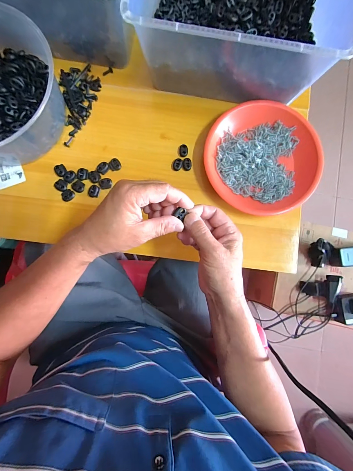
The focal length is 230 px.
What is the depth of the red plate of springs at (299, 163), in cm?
40.0
